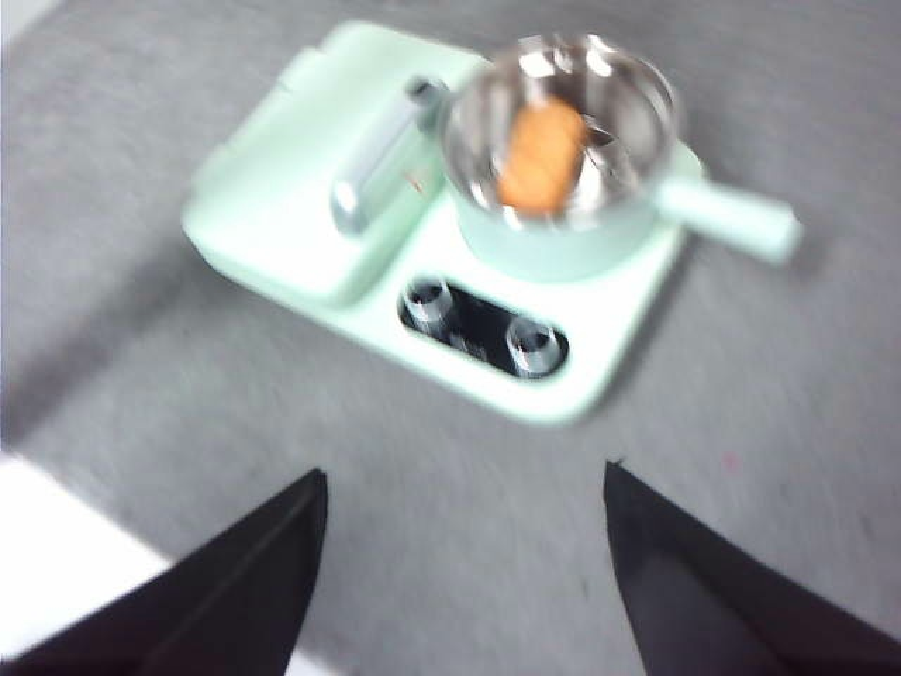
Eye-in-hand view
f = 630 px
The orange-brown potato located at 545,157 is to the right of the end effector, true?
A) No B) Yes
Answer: B) Yes
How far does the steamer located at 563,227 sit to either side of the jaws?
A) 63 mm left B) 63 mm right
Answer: B) 63 mm right
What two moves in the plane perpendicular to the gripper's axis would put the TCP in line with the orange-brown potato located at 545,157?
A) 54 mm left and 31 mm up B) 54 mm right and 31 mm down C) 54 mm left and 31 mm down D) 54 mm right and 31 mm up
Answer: D) 54 mm right and 31 mm up
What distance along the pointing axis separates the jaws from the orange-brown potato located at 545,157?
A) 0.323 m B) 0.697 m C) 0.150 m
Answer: A) 0.323 m
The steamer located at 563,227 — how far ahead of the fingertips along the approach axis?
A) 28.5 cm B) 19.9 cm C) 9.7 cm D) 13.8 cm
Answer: A) 28.5 cm
